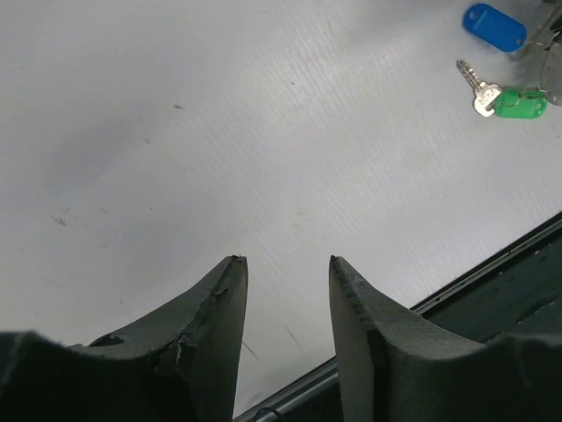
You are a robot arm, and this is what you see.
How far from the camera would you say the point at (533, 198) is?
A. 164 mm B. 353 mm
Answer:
B.
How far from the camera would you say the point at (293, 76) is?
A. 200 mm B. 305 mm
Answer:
B.
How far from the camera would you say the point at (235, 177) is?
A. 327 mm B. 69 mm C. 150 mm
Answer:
A.
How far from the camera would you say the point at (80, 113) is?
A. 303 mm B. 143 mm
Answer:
A.
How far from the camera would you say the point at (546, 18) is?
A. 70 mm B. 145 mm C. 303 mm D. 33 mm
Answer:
C.
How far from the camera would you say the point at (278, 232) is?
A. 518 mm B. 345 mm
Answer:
B.
